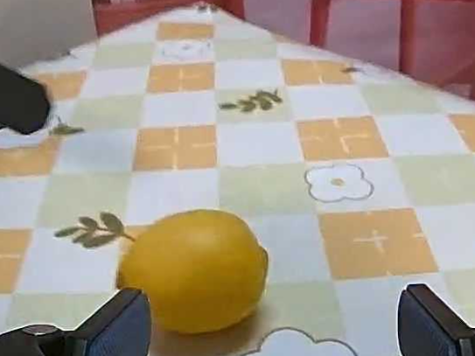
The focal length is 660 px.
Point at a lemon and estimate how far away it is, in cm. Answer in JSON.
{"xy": [199, 266], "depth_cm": 26.7}
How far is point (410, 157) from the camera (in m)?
0.411
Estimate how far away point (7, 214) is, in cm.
37.4
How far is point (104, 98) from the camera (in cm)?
50.1
